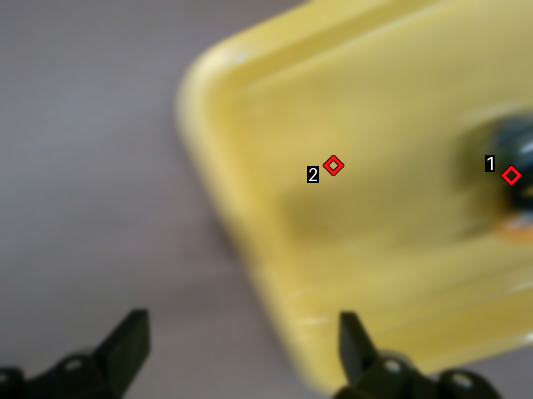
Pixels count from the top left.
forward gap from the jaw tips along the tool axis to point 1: 39 mm
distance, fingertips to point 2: 112 mm
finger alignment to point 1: 161 mm to the right, then 71 mm up
